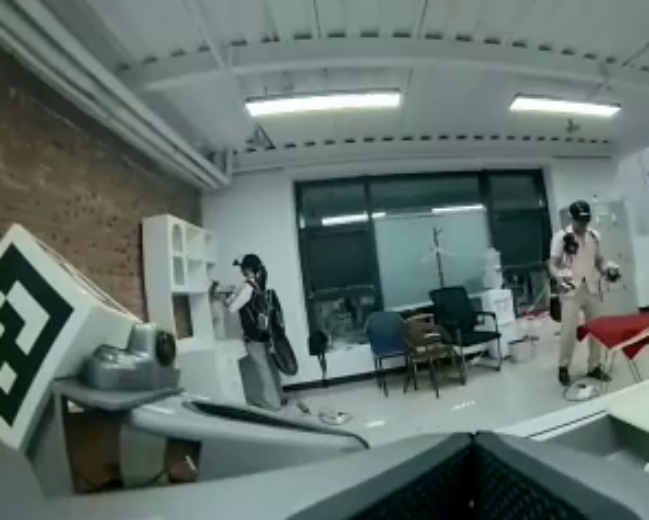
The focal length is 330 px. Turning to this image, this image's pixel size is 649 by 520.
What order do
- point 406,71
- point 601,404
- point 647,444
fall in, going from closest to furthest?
point 647,444 < point 601,404 < point 406,71

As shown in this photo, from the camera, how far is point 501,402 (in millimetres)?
2110

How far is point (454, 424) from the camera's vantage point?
1999 mm

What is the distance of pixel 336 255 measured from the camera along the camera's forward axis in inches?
162.06

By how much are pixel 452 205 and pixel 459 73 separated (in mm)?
1771

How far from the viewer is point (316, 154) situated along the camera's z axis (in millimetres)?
4046

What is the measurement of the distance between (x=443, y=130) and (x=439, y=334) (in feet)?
7.755

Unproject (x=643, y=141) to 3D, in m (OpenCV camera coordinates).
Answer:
(3.701, -1.602, 2.631)

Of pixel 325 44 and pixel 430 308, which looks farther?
pixel 430 308

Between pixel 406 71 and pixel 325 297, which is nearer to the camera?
pixel 406 71

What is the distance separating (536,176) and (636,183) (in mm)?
1446

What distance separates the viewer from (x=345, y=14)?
2008mm

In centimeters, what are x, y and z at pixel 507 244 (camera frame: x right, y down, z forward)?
(220.8, -21.1, 364.1)

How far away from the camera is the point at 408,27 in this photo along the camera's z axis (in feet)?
6.760

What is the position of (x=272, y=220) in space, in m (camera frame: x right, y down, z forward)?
(-0.609, -0.458, 4.144)

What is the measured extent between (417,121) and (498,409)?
9.843ft

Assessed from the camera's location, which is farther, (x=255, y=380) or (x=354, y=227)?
(x=354, y=227)

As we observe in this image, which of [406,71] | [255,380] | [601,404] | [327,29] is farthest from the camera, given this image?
[255,380]

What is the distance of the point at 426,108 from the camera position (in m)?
3.129

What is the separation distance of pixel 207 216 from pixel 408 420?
10.673 feet

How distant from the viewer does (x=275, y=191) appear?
164.99 inches

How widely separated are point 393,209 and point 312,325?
170.5cm

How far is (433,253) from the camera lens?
152.01 inches
